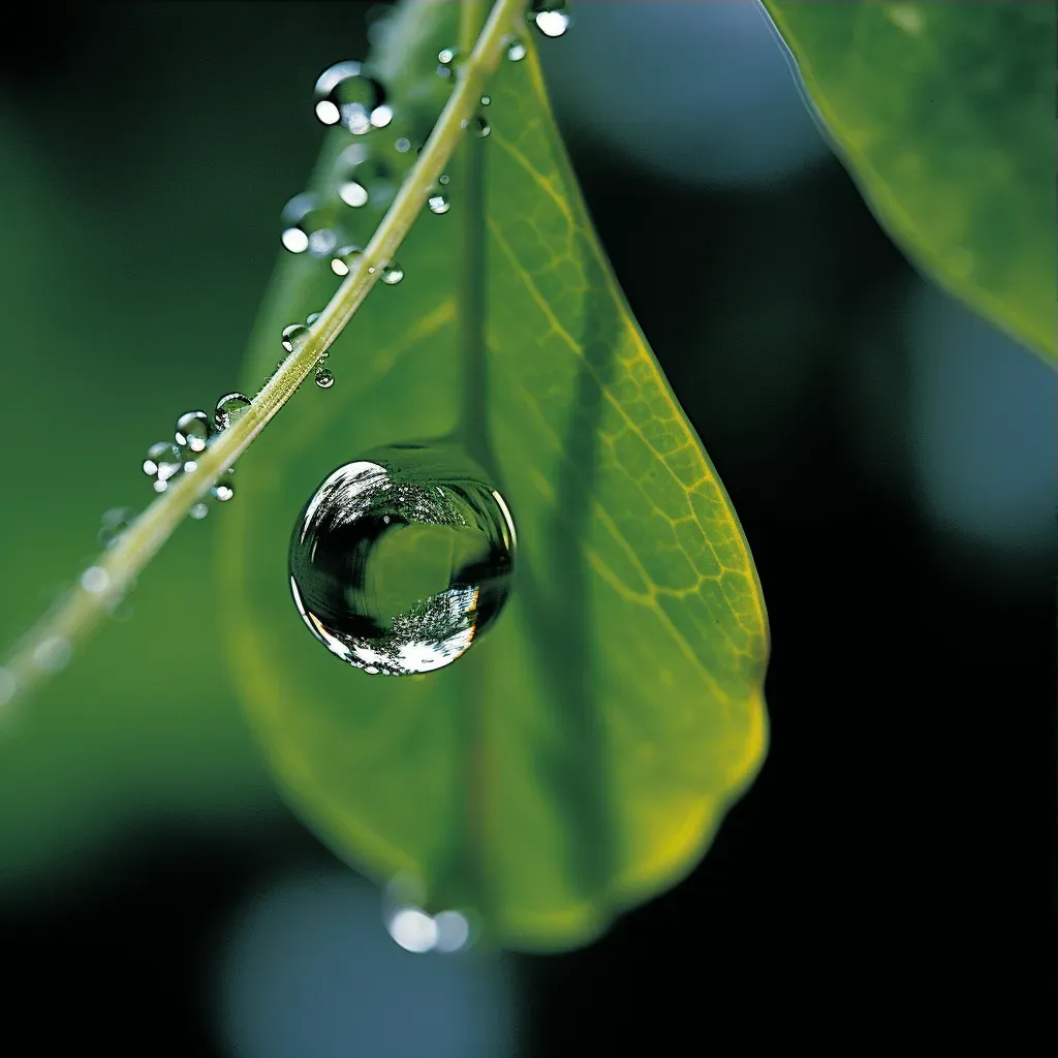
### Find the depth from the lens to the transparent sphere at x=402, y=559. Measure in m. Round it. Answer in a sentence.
The transparent sphere at x=402, y=559 is at a depth of 0.03m.

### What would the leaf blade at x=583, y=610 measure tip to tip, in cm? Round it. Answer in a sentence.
The longest side of the leaf blade at x=583, y=610 is approximately 2cm.

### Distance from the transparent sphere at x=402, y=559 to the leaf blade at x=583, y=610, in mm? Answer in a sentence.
The real-world distance between the leaf blade at x=583, y=610 and the transparent sphere at x=402, y=559 is approximately 5mm.

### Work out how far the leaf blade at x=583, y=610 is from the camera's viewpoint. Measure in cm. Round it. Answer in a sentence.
The leaf blade at x=583, y=610 appears at a camera distance of 4cm.

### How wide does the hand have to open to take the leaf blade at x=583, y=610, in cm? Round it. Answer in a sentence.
The physical width of the leaf blade at x=583, y=610 comes out to 1cm.

